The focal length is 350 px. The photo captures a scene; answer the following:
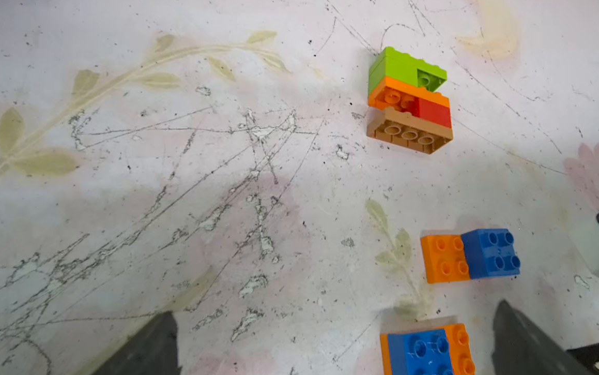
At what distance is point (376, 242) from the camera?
0.847 ft

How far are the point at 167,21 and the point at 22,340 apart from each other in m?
0.197

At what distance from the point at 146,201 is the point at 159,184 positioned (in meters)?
0.012

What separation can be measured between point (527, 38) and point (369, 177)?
1.085 ft

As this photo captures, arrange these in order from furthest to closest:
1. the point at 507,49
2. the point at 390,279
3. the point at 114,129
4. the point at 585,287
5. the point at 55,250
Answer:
the point at 507,49, the point at 585,287, the point at 390,279, the point at 114,129, the point at 55,250

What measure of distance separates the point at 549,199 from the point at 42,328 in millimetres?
399

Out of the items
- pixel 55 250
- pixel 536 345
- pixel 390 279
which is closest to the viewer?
pixel 536 345

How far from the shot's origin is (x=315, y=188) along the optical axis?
0.256 m

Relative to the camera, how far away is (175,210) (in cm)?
22.5

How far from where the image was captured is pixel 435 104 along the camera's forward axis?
27.4 cm

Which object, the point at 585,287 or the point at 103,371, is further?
the point at 585,287

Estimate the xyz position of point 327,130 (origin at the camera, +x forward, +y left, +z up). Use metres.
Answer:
(0.274, -0.023, 0.044)

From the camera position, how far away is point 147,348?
0.297 ft

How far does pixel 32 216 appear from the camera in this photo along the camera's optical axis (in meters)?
0.204

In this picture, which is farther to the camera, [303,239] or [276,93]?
[276,93]

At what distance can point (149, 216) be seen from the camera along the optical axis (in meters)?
0.220

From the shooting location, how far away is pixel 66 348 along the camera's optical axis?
0.634ft

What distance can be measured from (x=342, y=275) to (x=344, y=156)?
83 millimetres

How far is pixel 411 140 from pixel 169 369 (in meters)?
0.239

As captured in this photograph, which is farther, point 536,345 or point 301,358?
point 301,358

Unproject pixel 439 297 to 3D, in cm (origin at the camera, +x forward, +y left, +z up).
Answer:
(26.0, -10.4, -7.4)

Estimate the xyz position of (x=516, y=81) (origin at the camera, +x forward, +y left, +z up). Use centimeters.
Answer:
(37.0, -25.4, 11.5)

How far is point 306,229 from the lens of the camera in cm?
24.6
